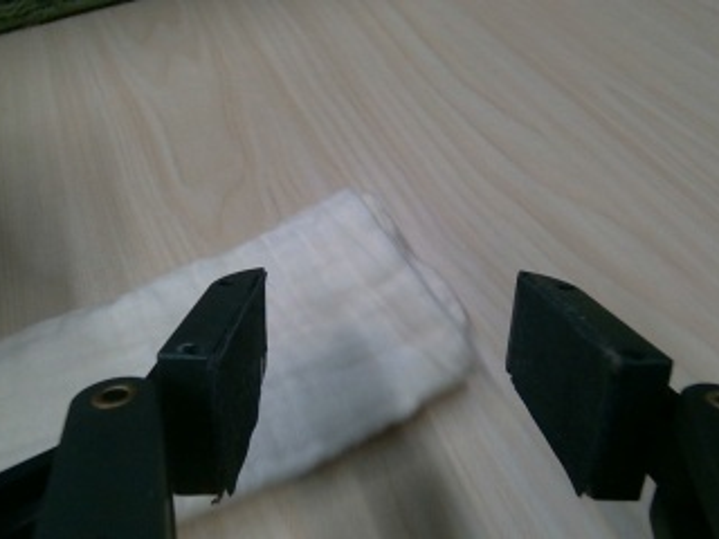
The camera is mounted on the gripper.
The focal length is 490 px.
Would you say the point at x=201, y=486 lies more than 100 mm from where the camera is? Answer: no
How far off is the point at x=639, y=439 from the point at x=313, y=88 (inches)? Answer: Close to 8.1 in.
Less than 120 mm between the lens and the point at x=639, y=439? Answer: yes
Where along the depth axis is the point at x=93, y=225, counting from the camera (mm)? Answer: Around 186 mm.
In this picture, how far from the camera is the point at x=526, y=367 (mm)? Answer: Its depth is about 86 mm.
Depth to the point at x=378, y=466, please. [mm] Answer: Maybe 137 mm.
